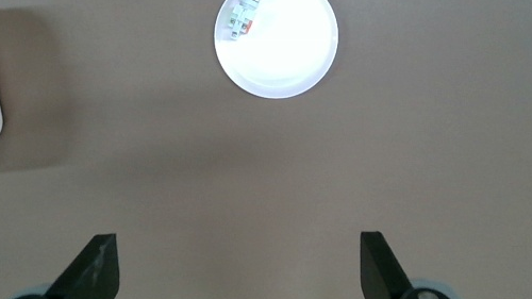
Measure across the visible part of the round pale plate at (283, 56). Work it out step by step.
Actual span ≈ 18.5 cm
Edge pixels: (214, 36), (337, 36)
Span in the image = 337 - 214 = 123 px
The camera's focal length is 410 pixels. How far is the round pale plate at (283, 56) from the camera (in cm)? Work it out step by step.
Distance from the camera = focal length · actual span / span in the image = 410 · 18.5 / 123 = 61.7 cm
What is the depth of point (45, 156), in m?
0.664
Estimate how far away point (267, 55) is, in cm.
63.1
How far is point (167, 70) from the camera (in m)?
0.640
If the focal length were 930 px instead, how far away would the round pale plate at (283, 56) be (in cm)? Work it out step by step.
Distance from the camera = focal length · actual span / span in the image = 930 · 18.5 / 123 = 139.9 cm
